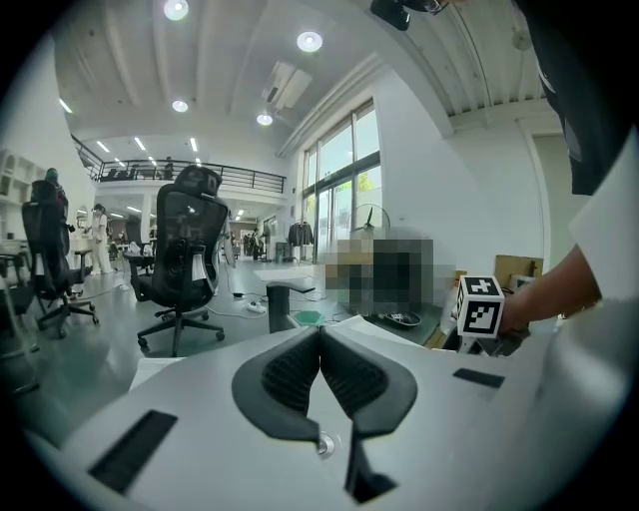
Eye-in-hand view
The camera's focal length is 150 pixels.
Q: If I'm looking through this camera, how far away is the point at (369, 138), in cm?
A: Around 316.9 centimeters.
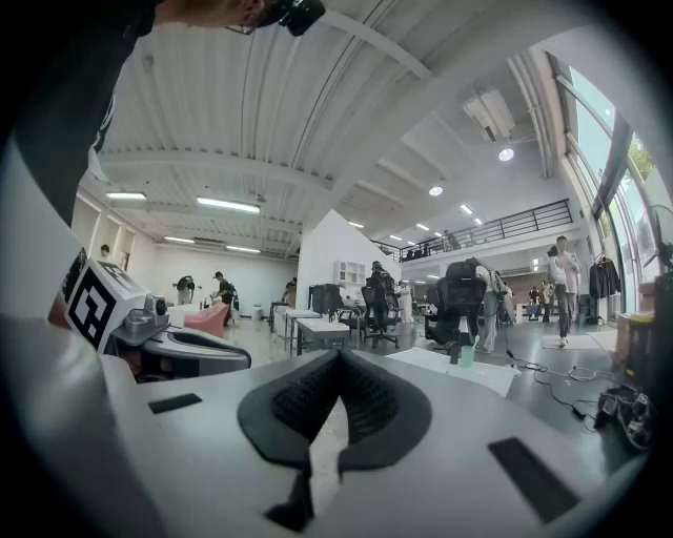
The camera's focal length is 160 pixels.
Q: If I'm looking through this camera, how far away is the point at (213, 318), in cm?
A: Around 200.6 centimeters.
